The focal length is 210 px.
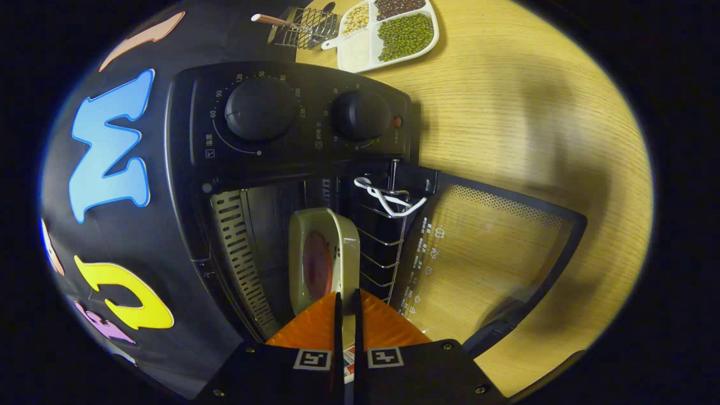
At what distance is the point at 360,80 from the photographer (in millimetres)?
119

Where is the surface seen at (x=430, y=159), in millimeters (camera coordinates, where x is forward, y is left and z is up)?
(177, -65, 45)

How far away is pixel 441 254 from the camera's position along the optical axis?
0.596 feet

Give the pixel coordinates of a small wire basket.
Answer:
(301,27)

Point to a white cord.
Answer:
(389, 198)

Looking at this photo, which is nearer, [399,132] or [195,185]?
[195,185]

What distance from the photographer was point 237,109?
70 millimetres

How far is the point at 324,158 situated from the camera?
121 millimetres

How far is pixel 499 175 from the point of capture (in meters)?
0.13

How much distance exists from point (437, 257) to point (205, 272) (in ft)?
0.64

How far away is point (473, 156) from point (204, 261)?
0.20 meters

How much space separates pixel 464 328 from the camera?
0.16 meters

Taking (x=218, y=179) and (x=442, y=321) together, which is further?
(x=442, y=321)

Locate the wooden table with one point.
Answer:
(522, 101)

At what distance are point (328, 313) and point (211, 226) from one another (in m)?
0.09

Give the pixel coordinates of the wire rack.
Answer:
(381, 242)

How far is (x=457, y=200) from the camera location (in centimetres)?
16.2

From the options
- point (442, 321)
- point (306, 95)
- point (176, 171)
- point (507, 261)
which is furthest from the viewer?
point (442, 321)

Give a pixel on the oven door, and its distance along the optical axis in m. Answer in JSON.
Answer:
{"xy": [490, 255], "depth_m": 0.141}

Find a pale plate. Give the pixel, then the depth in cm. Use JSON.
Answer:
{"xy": [349, 259], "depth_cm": 13.5}

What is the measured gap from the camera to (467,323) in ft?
0.52

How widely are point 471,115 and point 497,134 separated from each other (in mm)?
28

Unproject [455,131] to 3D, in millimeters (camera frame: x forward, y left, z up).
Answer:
(149, -81, 67)
